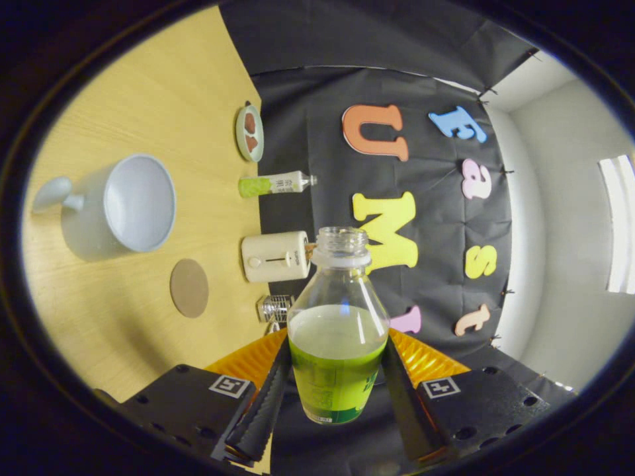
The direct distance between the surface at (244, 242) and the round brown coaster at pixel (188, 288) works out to 21.6 centimetres.
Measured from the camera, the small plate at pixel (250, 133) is 57.7 centimetres away.
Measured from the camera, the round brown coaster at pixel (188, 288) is 31.1 centimetres away.
